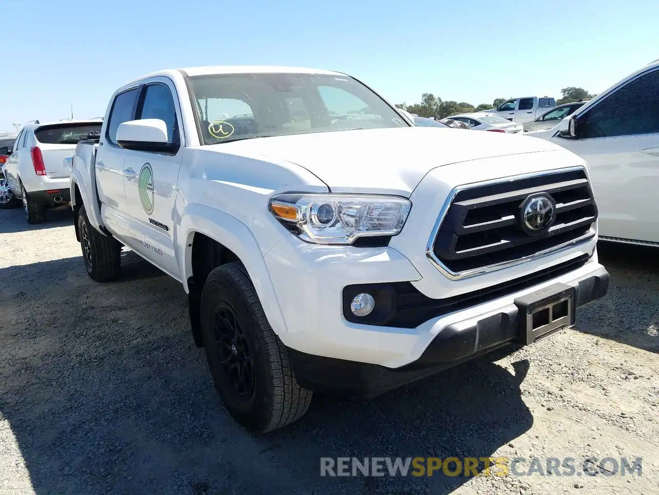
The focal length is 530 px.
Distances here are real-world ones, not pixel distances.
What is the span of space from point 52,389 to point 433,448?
7.74 ft

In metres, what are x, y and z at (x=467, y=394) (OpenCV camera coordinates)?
(0.78, 0.82, 2.97)

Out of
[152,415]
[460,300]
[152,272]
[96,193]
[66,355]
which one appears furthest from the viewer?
[152,272]

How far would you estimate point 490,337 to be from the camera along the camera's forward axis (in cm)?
216

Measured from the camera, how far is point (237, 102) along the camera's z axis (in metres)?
3.36

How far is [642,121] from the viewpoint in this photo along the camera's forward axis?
14.5 ft

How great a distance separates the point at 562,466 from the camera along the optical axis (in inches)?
92.4

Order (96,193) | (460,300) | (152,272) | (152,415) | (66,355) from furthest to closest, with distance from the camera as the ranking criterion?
(152,272), (96,193), (66,355), (152,415), (460,300)

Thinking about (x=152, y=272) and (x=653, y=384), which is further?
(x=152, y=272)

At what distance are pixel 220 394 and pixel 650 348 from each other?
270cm

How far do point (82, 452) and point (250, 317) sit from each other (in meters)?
1.15

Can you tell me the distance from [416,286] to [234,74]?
2.21m

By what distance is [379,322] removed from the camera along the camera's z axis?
6.82ft

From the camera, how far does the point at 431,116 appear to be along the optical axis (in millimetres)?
43844

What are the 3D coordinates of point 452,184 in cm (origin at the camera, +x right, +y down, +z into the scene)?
(49, -25, 210)

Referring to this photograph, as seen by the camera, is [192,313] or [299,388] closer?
[299,388]

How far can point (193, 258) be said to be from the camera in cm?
306

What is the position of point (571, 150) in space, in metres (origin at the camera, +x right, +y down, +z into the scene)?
(2.23, -0.89, 4.84)

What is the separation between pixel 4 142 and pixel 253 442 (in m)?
15.0

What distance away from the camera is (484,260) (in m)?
2.22

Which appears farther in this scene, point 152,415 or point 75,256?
point 75,256

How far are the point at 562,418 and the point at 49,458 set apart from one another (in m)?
2.58

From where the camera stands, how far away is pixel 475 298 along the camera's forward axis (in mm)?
2236
